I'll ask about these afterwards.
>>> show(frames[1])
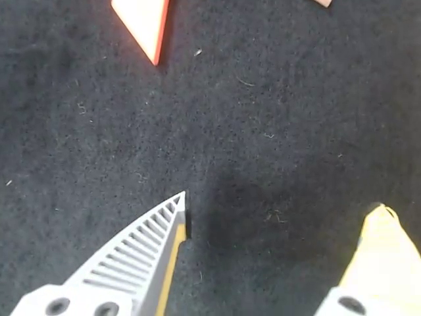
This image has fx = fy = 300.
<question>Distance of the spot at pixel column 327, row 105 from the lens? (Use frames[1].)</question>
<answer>Roughly 14.1 centimetres from the viewpoint.</answer>
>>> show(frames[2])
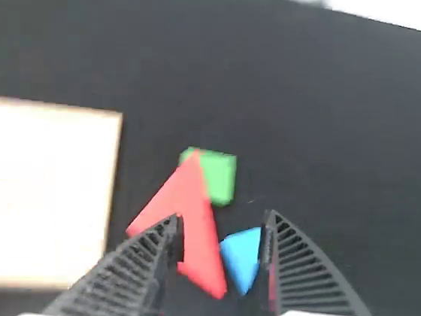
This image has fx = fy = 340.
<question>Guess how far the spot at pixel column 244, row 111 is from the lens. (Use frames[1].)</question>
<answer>I'd estimate 14.4 centimetres.</answer>
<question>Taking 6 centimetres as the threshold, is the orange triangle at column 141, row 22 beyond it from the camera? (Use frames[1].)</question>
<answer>yes</answer>
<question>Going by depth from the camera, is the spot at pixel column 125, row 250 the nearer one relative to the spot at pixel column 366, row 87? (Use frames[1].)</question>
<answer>yes</answer>
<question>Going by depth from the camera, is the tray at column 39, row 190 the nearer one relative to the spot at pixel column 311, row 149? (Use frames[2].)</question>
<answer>yes</answer>
